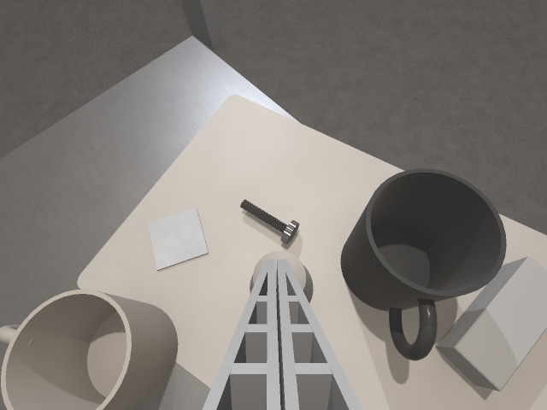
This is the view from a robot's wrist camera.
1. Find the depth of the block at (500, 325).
Roughly 23.8 cm.
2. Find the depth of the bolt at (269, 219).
Roughly 30.3 cm.
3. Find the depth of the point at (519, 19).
Roughly 141.7 cm.
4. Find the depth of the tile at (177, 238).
Roughly 31.5 cm.
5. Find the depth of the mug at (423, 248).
Roughly 29.5 cm.
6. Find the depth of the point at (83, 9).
Roughly 160.7 cm.
